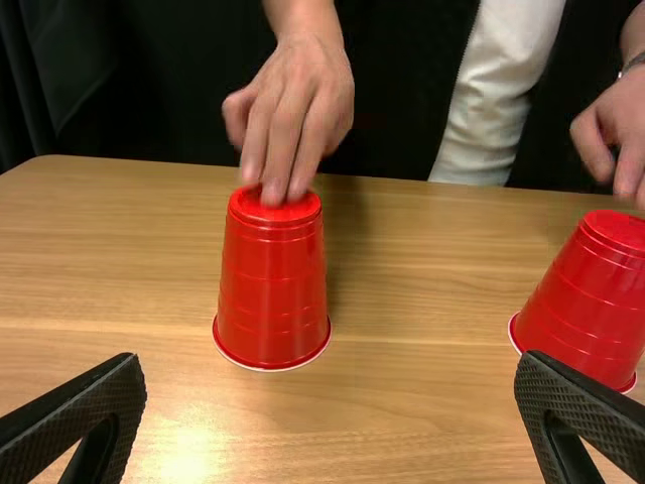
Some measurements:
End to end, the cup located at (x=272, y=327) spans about 12 cm.
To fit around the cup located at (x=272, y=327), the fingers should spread 7 cm.
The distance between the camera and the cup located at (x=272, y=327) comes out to 26 cm.
